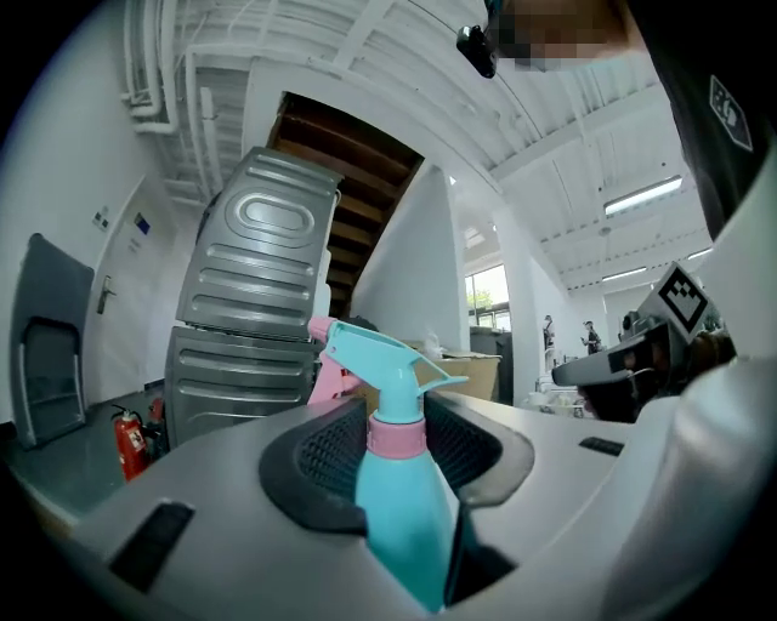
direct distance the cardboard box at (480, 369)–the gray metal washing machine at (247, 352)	0.845 meters.
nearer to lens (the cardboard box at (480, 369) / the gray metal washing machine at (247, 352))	The gray metal washing machine.
